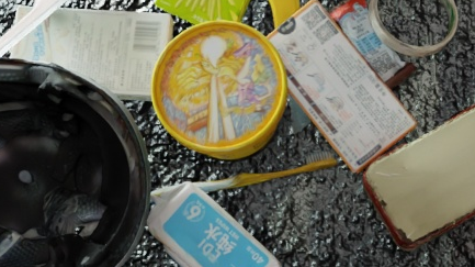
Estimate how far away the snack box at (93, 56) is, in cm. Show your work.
Endpoints: (11, 49), (150, 98)
Actual size ≈ 14.5 cm
Size in the image = sqrt((150 - 11)^2 + (98 - 49)^2) = 147 px
Focal length ≈ 1010 px
Distance from the camera = focal length * actual size / size in the image = 1010 * 14.5 / 147 = 99.6 cm
